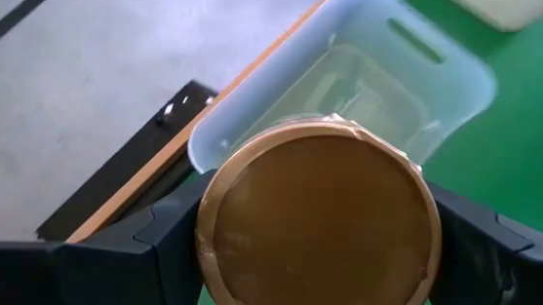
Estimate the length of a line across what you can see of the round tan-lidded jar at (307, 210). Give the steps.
Real span ≈ 6.0 cm
Edge pixels: (199, 210), (436, 210)
Apparent span = 436 - 199 = 237 px
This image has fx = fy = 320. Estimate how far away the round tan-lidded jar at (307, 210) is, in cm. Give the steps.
Depth = focal length × real span / apparent span = 320 × 6.0 / 237 = 8.1 cm
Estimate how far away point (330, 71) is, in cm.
31.1
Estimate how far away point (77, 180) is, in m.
1.130
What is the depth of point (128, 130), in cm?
117.2
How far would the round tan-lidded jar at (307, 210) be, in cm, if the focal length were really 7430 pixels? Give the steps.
Depth = focal length × real span / apparent span = 7430 × 6.0 / 237 = 188.1 cm
